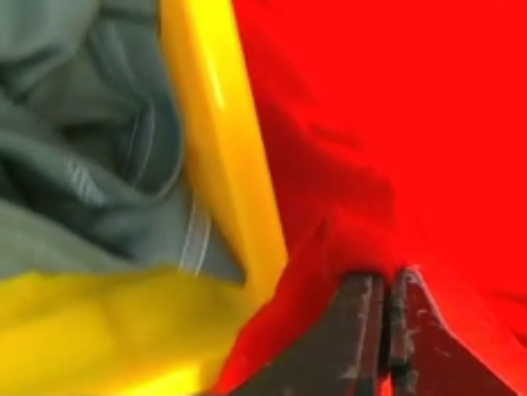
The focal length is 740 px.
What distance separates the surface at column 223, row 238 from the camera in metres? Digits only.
0.222
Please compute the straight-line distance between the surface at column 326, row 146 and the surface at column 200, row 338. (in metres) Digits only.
0.081
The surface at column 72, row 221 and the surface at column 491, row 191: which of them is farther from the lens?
surface at column 491, row 191
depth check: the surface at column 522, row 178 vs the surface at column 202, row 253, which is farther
surface at column 522, row 178
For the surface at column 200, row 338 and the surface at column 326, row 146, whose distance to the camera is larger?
surface at column 326, row 146
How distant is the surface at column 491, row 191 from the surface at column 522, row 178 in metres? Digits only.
0.016
